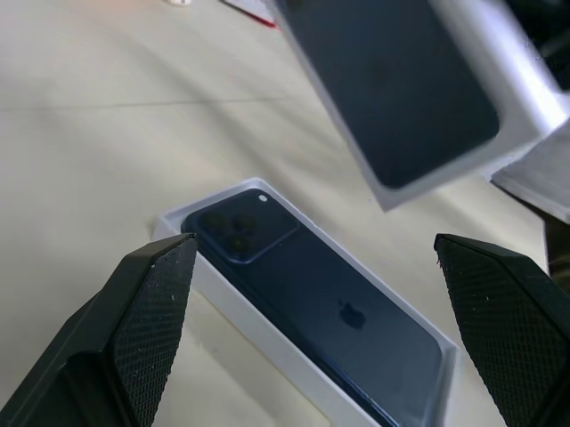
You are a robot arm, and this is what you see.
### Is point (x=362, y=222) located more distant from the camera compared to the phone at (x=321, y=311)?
yes

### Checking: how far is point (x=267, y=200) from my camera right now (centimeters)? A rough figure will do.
The depth is 23 cm.

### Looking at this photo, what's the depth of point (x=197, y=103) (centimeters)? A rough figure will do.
Roughly 32 cm.

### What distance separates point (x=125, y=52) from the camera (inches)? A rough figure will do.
That's 13 in.

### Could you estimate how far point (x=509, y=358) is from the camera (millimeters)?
Around 69 mm.

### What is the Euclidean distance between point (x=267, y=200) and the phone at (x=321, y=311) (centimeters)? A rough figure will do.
Approximately 8 cm.

